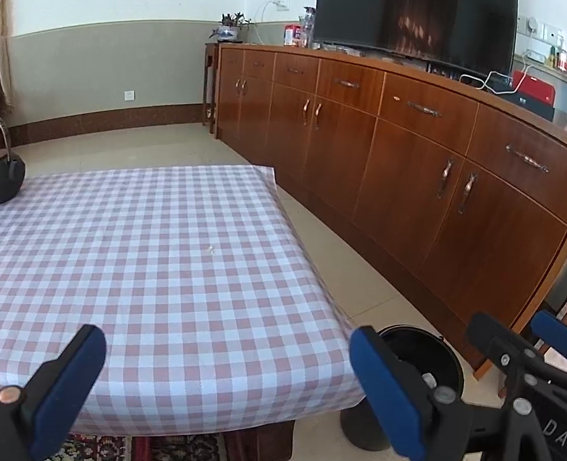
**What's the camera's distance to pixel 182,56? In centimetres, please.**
234.6 centimetres.

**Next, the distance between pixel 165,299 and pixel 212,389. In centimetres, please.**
12.5 centimetres.

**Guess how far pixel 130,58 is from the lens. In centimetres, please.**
213.1 centimetres.

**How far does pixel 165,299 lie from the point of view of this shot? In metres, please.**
0.336 metres.

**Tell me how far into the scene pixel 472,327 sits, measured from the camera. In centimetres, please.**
14.4 centimetres.

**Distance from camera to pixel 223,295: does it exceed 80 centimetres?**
No.

